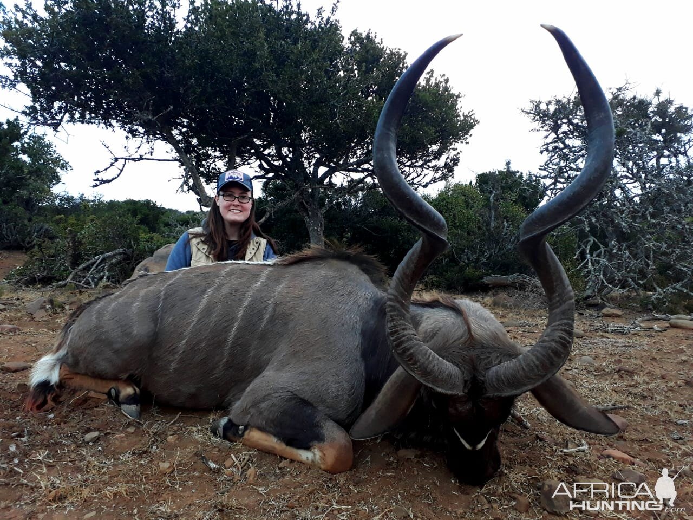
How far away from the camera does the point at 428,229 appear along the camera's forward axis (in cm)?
219

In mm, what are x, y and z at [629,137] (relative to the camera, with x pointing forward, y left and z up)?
(8719, -5686, 2449)

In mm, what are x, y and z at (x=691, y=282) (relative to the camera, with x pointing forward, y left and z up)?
(7590, -6018, -392)

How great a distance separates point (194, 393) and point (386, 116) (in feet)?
8.01

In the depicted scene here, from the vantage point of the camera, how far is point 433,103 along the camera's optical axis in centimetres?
1298

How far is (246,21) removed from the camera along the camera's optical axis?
11.1 meters

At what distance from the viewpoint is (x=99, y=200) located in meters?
16.8

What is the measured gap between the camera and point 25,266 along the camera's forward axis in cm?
977

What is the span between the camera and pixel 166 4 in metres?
11.1

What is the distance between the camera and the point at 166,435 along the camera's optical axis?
295cm

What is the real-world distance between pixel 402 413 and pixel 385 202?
11.5 m

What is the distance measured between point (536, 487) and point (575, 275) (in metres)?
6.93

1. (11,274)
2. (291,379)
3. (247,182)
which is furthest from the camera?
(11,274)

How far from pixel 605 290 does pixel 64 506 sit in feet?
27.9

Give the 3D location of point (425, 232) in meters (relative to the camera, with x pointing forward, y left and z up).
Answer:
(2.21, -0.40, 0.14)

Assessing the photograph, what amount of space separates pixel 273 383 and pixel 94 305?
1.81 meters

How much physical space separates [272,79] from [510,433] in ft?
34.4

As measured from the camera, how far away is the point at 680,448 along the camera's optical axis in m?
2.75

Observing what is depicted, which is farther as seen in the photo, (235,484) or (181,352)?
(181,352)

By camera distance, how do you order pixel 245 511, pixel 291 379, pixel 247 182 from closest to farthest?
1. pixel 245 511
2. pixel 291 379
3. pixel 247 182

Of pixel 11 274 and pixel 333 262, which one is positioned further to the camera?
pixel 11 274

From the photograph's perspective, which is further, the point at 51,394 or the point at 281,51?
the point at 281,51

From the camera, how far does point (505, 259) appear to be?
10.5 m
